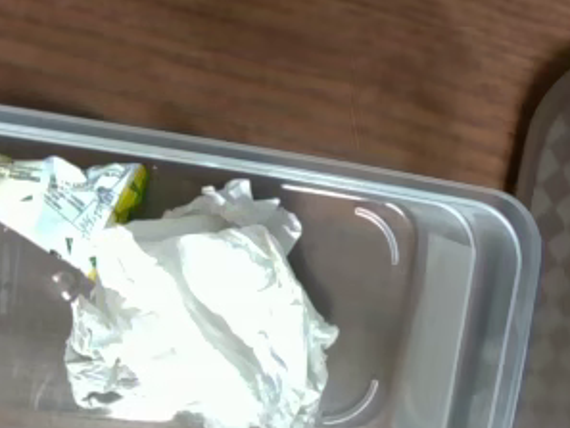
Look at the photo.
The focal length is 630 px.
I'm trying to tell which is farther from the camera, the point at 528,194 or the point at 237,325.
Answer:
The point at 528,194, I'd say.
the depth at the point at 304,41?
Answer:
Close to 270 mm.
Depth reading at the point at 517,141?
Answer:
It's roughly 278 mm from the lens.
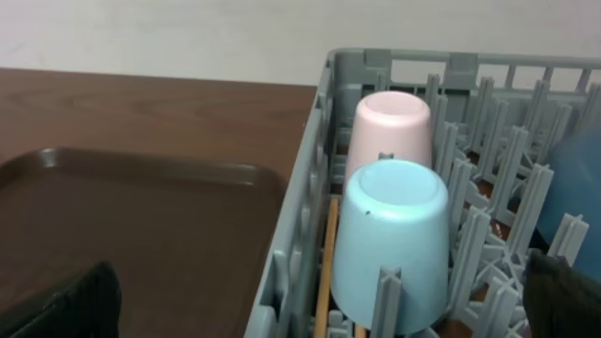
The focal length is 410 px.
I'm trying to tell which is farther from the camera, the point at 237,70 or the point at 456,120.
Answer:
The point at 237,70, I'd say.
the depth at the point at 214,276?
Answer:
Close to 319 mm.
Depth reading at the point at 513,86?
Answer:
It's roughly 490 mm from the lens.
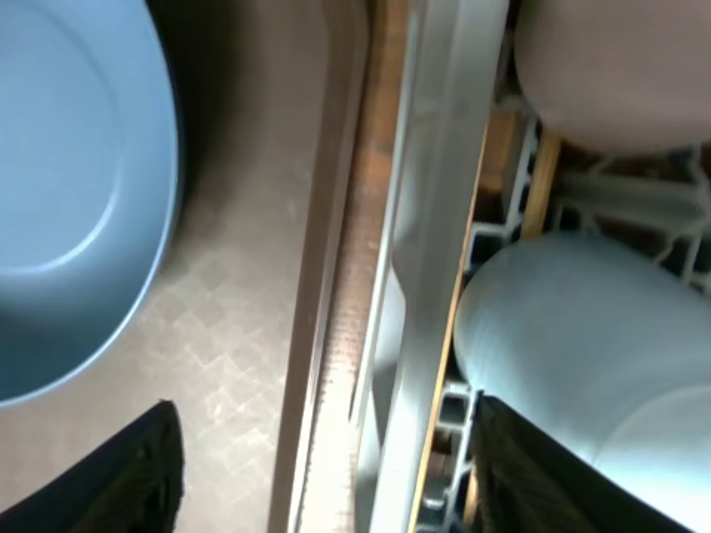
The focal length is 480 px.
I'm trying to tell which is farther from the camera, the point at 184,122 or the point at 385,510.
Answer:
The point at 184,122, I'd say.
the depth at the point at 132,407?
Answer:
Close to 223 mm.
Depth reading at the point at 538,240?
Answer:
It's roughly 174 mm from the lens.
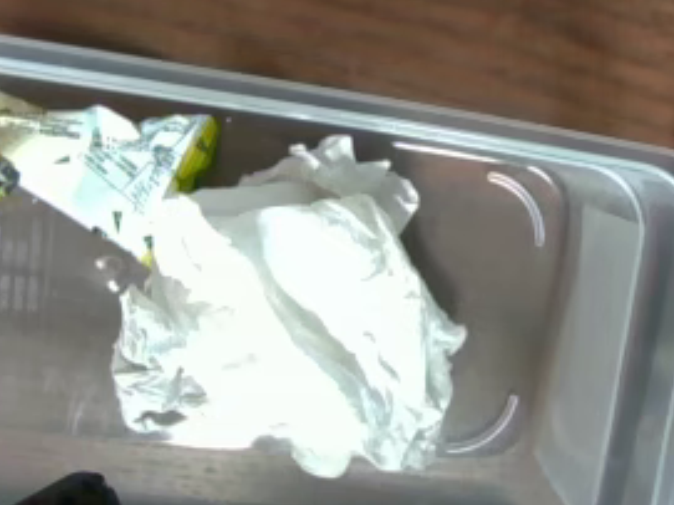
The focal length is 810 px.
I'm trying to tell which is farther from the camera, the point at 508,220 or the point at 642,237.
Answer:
The point at 508,220, I'd say.
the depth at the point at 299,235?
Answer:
Close to 219 mm.
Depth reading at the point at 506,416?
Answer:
It's roughly 285 mm from the lens.
